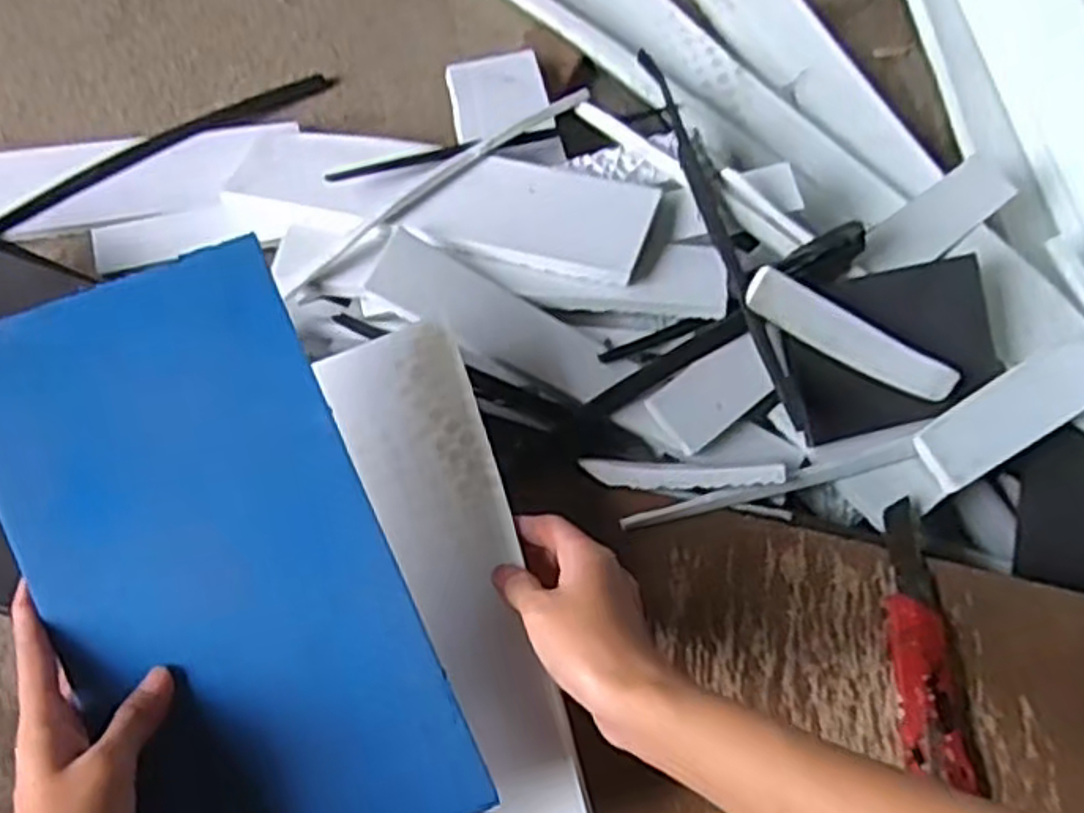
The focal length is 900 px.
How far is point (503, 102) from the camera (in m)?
0.62
